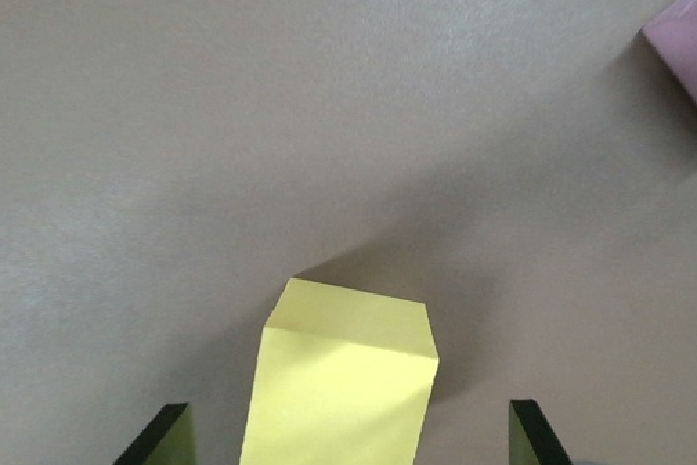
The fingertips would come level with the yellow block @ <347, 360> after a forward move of 1 cm.
